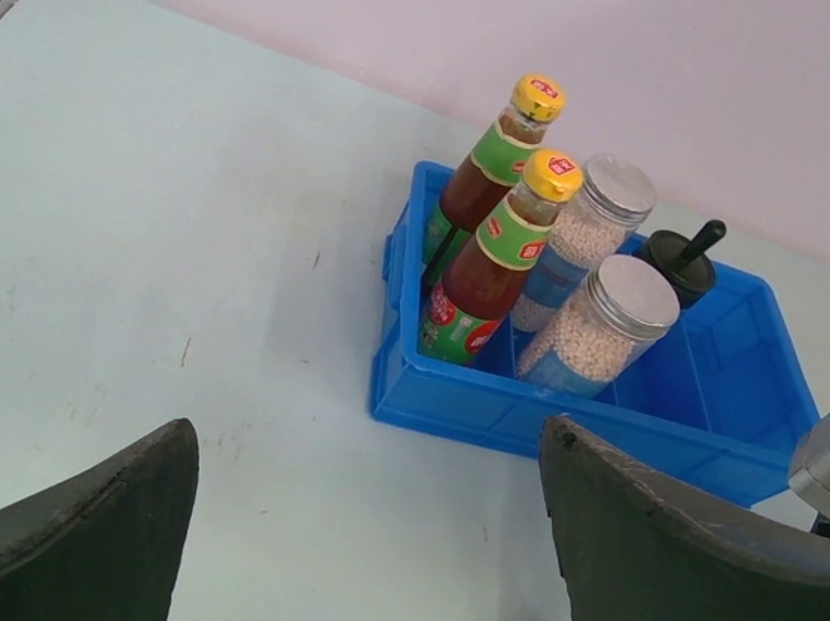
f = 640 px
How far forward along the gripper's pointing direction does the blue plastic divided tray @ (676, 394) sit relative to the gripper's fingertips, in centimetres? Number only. 22.7
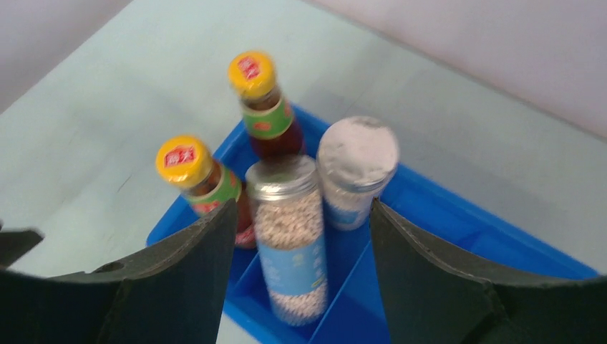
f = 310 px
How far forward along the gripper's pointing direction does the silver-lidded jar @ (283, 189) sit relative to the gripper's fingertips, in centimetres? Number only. 5.4
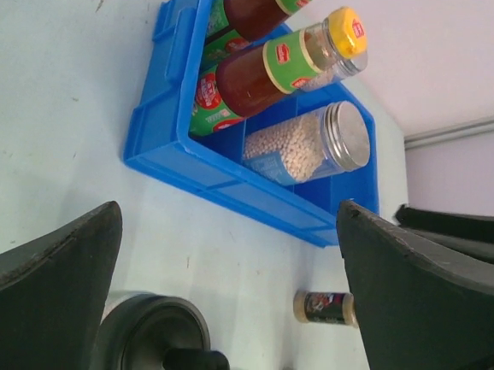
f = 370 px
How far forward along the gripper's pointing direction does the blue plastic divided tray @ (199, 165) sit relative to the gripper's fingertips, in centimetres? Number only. 10.9
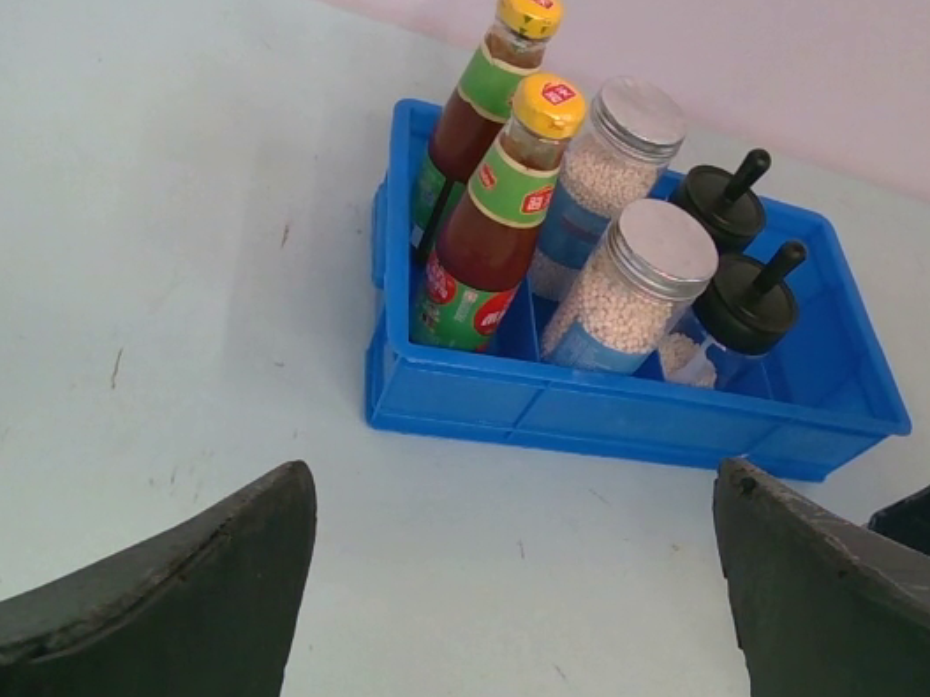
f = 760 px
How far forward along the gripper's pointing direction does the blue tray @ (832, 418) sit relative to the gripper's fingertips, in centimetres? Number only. 20.2
